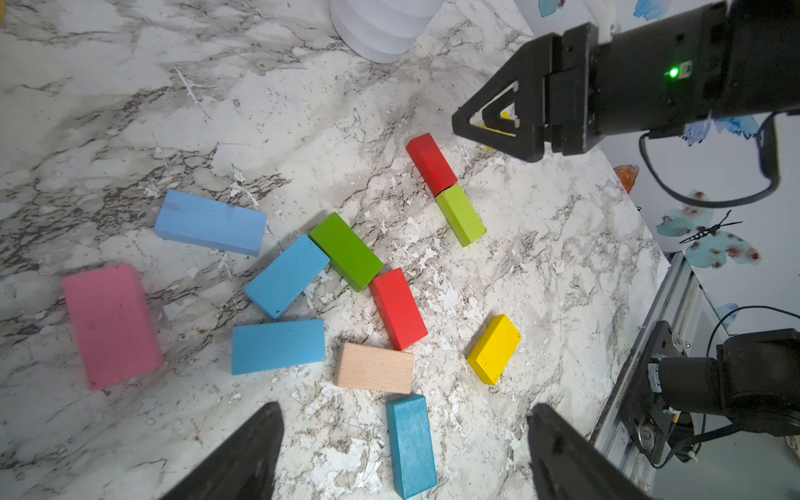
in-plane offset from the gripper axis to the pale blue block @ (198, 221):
137 millimeters to the left and 22 millimeters up
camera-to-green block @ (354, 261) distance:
230 millimeters
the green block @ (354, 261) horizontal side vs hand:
left
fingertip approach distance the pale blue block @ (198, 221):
115 millimeters
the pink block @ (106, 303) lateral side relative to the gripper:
left
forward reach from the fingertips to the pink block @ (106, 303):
66 millimeters
